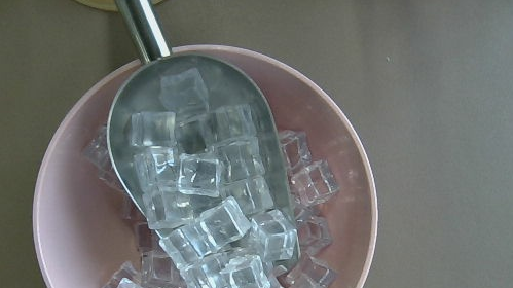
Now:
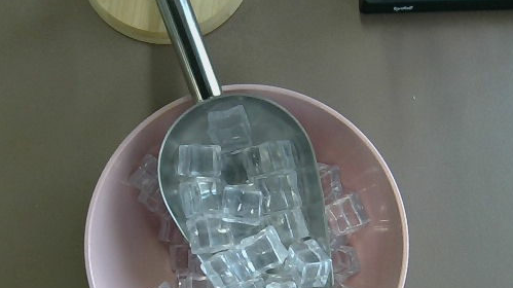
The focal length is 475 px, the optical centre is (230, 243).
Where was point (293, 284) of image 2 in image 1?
[257, 257]
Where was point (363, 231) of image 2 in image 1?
[334, 201]
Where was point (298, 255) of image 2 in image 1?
[261, 227]
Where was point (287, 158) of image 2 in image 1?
[247, 124]
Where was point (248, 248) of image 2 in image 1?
[207, 221]
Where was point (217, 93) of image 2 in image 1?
[165, 53]
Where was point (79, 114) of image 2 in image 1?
[35, 89]
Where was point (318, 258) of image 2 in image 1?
[282, 229]
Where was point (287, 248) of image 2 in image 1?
[249, 220]
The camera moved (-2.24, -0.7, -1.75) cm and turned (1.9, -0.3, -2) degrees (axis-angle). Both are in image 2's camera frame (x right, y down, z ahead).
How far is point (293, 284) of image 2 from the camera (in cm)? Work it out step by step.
In image 1: (257, 257)
Lens distortion: small
Without the rotation = (257, 257) rotated by (-1.9, 0.3, 2) degrees = (259, 274)
Disparity in x = 259 - 293 = -34 px
Pixels from centre = 259 - 230 = 29 px
Depth = (focal length * move right - pixels from centre * move ahead) / disparity = (475 * (-2.24) - 29 * (-1.75)) / (-34) = (-1064 - (-50.75)) / (-34) = -1013.25 / (-34) = 29.8 cm
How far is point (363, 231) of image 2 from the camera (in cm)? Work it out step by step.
In image 1: (334, 201)
Lens distortion: small
Without the rotation = (334, 201) rotated by (-1.9, 0.3, 2) degrees = (337, 220)
Disparity in x = 337 - 363 = -26 px
Pixels from centre = 337 - 230 = 107 px
Depth = (focal length * move right - pixels from centre * move ahead) / disparity = (475 * (-2.24) - 107 * (-1.75)) / (-26) = (-1064 - (-187.25)) / (-26) = -876.75 / (-26) = 33.7 cm
